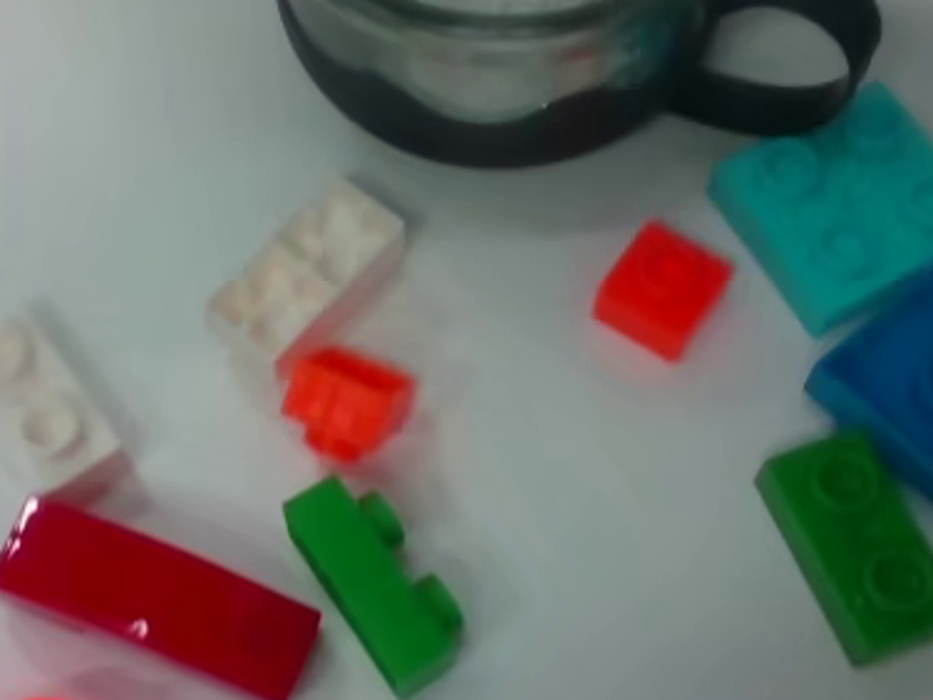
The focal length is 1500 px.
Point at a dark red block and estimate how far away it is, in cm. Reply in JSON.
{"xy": [70, 562], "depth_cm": 21.5}
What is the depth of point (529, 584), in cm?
22.2
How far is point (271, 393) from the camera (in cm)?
23.7
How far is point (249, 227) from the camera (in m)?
0.249
